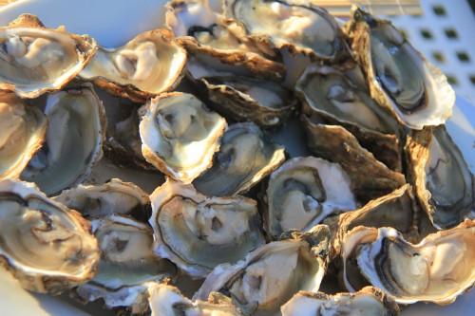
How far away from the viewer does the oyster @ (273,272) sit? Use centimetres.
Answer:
55.3 cm.
